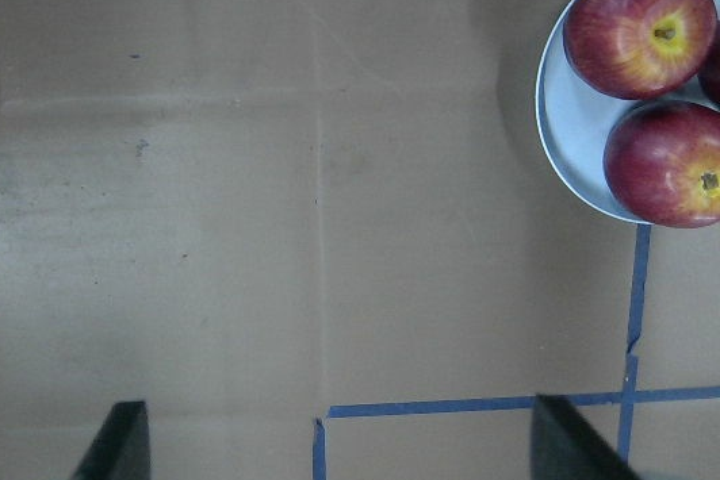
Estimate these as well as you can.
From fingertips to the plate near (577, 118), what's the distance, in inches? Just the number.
13.1
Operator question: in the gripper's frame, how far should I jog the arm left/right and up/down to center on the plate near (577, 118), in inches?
right 7.0, up 3.0
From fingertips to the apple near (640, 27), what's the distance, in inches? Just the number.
11.8
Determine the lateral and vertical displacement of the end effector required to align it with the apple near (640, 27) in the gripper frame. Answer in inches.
right 7.1, up 5.0
